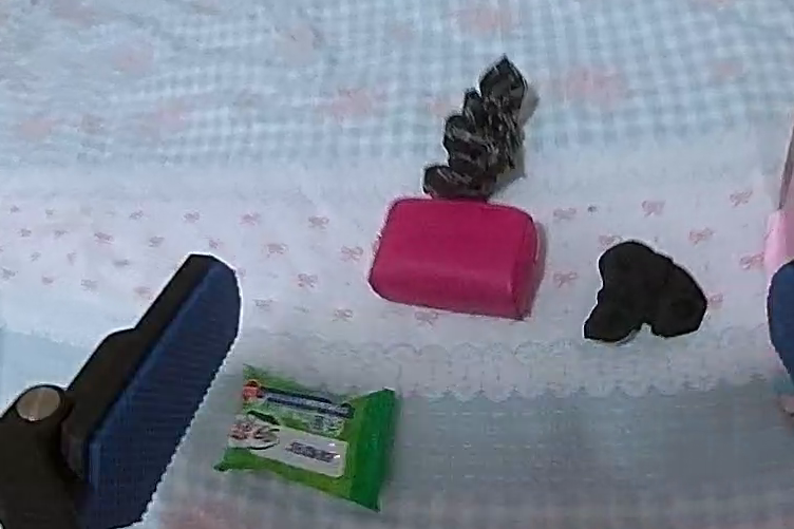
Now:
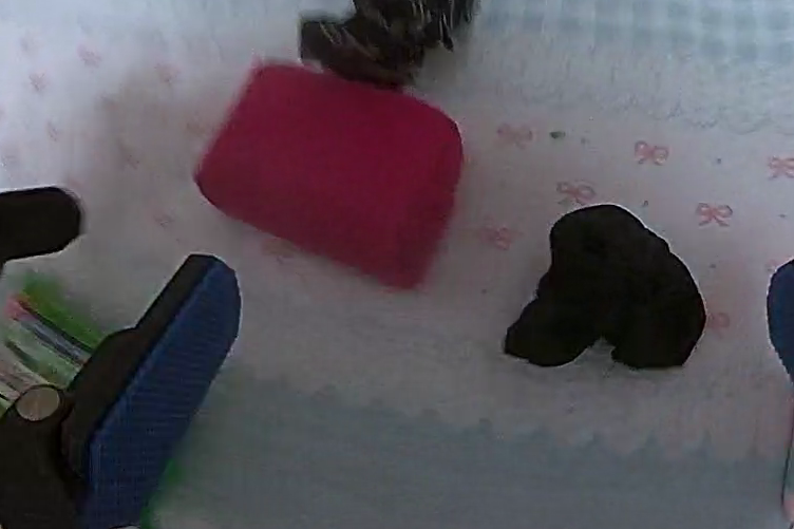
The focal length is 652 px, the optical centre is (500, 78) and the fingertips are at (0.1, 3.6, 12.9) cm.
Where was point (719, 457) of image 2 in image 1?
[733, 383]
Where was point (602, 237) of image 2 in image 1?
[627, 260]
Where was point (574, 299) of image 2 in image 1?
[618, 299]
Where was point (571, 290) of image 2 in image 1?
[615, 294]
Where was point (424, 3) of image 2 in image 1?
[493, 143]
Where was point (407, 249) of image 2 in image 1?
[516, 297]
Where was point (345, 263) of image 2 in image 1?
[476, 314]
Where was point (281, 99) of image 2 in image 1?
[413, 221]
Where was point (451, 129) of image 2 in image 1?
[526, 218]
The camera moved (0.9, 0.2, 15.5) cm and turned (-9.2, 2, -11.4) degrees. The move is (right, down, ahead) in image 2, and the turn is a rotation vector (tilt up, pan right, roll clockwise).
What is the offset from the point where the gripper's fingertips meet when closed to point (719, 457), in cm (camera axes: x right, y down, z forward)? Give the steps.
Same point in image 1: (733, 383)
Lens distortion: significant, but it mostly cancels in the depth
With the camera's turn undone = (733, 383) rotated by (9.2, -2, 11.4) degrees = (644, 296)
Disparity in y = 296 − 457 = -161 px
Pixels from centre = 296 − 78 = 218 px
Depth = (focal length × move down − pixels from centre × move ahead) / disparity = (652 × 0.2 − 218 × 15.5) / (-161) = (130.4 − 3379) / (-161) = -3248.6 / (-161) = 20.2 cm
Right of the camera ≈ 8.1 cm
Down from the camera ≈ 14.0 cm
Offset = (right, down, depth) − fingertips = (8.1, 14.0, 20.2) − (0.1, 3.6, 12.9) = (8.0, 10.4, 7.3) cm
Would the fingertips close on that exact spot? no
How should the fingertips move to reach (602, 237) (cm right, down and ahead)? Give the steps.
Same point in image 1: (627, 260)
Lens distortion: too large to triangulate
Depth ≈ 21.7 cm
Right of the camera ≈ 3.5 cm
Down from the camera ≈ 5.4 cm
Offset = (right, down, depth) − fingertips = (3.5, 5.4, 21.7) − (0.1, 3.6, 12.9) = (3.4, 1.8, 8.8) cm
Would the fingertips close on that exact spot? no
